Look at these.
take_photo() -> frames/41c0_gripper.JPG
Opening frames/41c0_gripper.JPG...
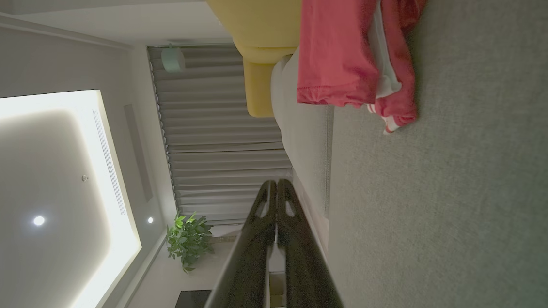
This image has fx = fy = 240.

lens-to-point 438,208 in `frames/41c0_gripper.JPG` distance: 0.15 m
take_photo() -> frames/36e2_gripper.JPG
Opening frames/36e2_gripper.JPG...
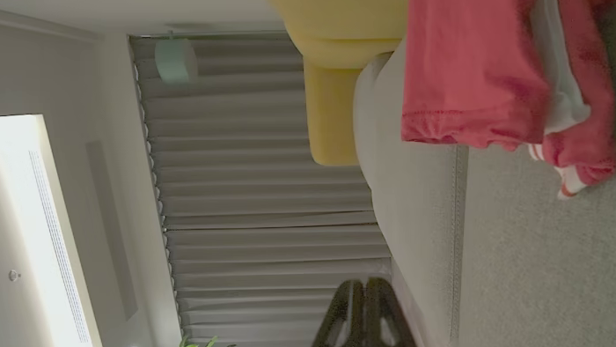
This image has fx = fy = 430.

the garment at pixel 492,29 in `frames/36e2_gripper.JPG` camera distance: 0.18 m
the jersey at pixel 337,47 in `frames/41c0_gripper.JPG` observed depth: 0.20 m
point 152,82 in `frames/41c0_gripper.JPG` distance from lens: 3.41 m
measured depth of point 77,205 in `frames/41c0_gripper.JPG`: 2.31 m
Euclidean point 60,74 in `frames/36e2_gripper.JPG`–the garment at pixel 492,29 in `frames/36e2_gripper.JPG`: 3.57 m
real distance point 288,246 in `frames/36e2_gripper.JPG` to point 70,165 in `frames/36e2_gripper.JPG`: 1.73 m
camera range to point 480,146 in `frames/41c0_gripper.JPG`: 0.12 m
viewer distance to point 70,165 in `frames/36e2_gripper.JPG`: 3.27 m
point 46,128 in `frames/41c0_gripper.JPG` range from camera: 2.03 m
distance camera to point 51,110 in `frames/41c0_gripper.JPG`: 2.08 m
